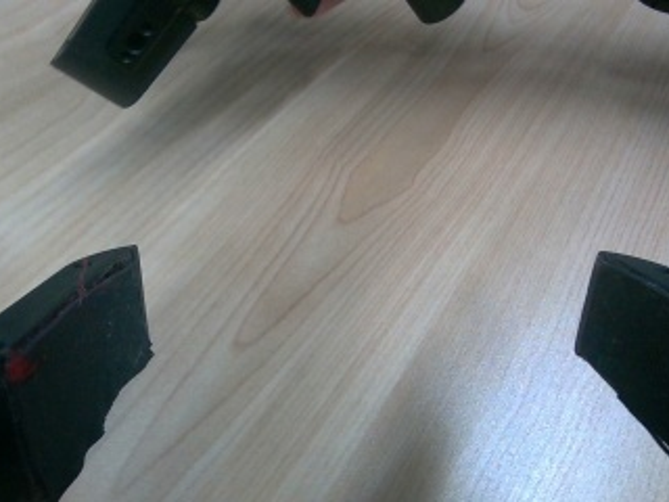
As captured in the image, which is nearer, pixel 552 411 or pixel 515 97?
pixel 552 411

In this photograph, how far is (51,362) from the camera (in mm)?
61

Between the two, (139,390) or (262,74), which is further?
(262,74)

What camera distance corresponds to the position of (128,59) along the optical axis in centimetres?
12.7

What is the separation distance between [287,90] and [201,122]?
0.136ft

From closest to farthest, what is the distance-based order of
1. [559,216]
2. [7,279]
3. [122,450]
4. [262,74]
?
[122,450], [7,279], [559,216], [262,74]

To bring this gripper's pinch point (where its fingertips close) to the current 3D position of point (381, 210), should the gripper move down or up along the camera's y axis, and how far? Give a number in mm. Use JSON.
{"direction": "up", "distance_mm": 22}

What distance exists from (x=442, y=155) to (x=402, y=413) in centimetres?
10.6

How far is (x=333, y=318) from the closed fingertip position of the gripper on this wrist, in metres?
0.039

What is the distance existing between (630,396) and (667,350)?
13mm

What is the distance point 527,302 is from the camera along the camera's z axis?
6.15 inches

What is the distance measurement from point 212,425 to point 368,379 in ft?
0.158

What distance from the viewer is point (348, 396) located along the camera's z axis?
0.445 ft

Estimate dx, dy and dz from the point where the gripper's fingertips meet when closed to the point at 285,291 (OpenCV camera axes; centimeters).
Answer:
(-2.3, 0.7, 4.0)

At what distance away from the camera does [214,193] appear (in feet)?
0.564

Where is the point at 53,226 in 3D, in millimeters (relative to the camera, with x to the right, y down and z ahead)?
(-102, -9, 160)

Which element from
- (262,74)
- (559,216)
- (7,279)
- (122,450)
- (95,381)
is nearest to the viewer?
(95,381)

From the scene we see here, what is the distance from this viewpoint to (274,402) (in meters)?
0.133

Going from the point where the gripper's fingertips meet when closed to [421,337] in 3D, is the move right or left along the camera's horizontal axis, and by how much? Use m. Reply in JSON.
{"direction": "right", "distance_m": 0.021}

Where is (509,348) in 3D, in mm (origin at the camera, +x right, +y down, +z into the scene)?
(56, 31, 147)

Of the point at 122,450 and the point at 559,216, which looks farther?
the point at 559,216

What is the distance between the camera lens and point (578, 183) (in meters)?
0.186

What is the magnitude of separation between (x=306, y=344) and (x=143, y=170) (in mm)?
96

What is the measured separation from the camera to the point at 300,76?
0.210 meters

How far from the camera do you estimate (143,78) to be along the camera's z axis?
132mm

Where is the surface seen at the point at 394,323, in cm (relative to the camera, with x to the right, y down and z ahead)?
(1.9, 2.4, 14.9)

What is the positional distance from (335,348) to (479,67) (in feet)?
0.519
